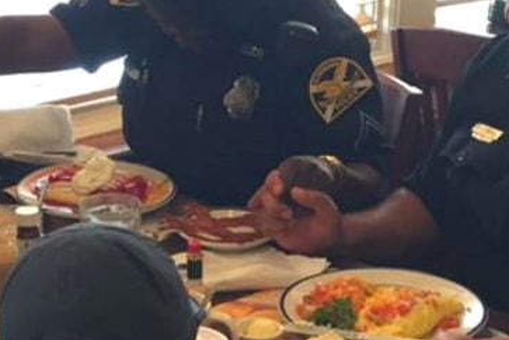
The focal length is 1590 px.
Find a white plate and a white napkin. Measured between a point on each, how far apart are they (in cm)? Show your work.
White plate: pixel (390, 277), depth ≈ 229.3 cm
White napkin: pixel (255, 269), depth ≈ 232.9 cm
Gap in the image plane ≈ 19.2 cm
Depth gap = 232.9 - 229.3 = 3.6 cm
Straight-line distance = sqrt(gap in the image plane^2 + depth gap^2) = sqrt(19.2^2 + 3.6^2) = 19.5 cm
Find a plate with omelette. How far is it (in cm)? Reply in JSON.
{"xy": [383, 302], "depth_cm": 217.0}
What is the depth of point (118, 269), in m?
1.605
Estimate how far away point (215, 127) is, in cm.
280.5
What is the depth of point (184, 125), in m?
2.846
